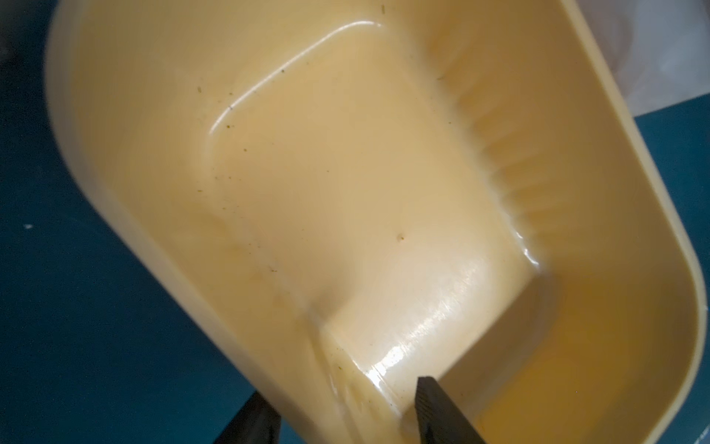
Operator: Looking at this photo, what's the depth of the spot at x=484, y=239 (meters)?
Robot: The camera is 0.166 meters from the spot at x=484, y=239.
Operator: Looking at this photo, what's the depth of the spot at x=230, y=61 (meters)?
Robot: The camera is 0.118 meters from the spot at x=230, y=61.
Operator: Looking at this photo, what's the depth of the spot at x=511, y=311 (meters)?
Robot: The camera is 0.172 meters from the spot at x=511, y=311.
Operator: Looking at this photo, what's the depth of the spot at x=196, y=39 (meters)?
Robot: The camera is 0.099 meters from the spot at x=196, y=39.
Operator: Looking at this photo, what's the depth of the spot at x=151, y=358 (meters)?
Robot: The camera is 0.126 meters from the spot at x=151, y=358.
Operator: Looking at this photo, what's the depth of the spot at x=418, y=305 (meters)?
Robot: The camera is 0.157 meters from the spot at x=418, y=305.
